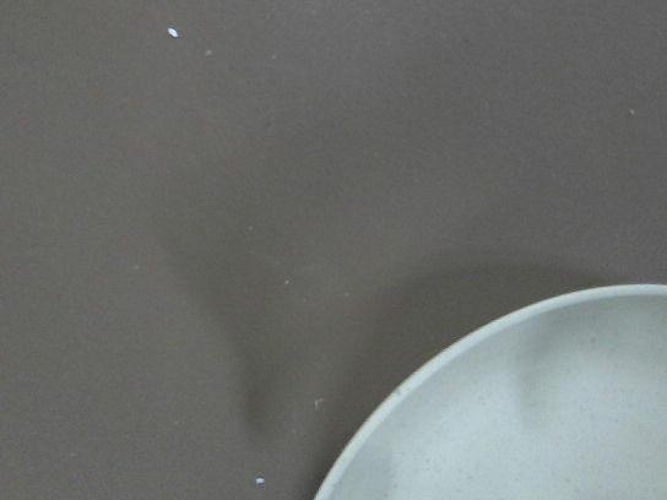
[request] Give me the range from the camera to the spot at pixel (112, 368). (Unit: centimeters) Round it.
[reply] around 17 centimeters
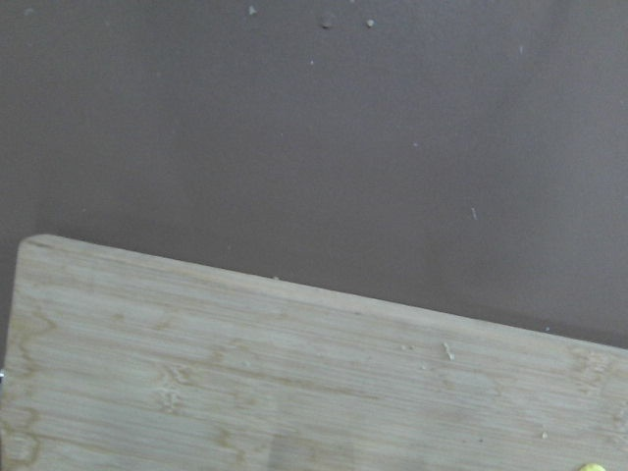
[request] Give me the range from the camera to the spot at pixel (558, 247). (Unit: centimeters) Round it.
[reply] around 21 centimeters
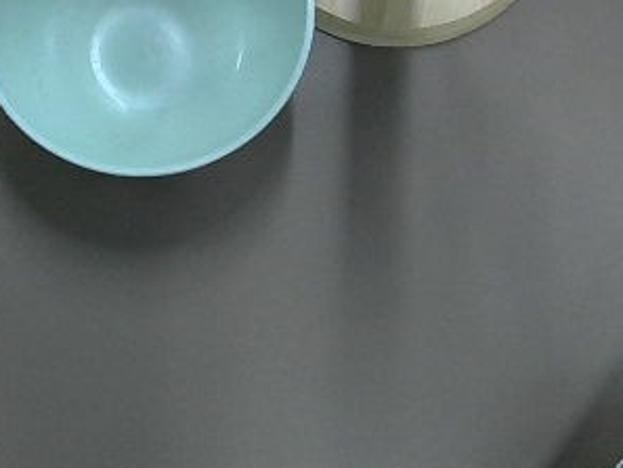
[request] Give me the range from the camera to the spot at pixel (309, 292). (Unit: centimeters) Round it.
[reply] around 42 centimeters
